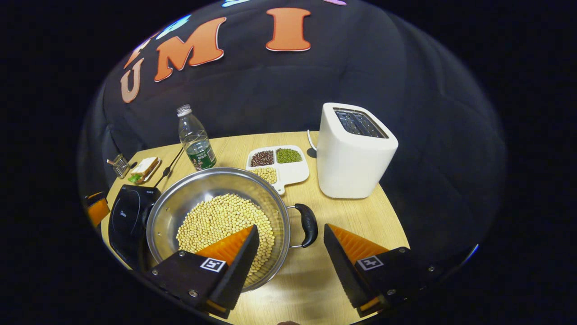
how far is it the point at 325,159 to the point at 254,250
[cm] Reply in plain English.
~19.8 cm
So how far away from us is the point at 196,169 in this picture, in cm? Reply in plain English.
Roughly 28.1 cm.
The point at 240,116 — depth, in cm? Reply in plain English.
I'd say 52.2 cm.
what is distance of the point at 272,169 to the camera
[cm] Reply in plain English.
Around 33.8 cm.
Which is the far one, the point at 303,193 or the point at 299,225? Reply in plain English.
The more distant is the point at 303,193.
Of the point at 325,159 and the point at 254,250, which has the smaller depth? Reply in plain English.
The point at 254,250 sits closer.
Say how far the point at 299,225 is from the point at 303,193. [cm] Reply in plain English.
The distance is about 7.9 cm.
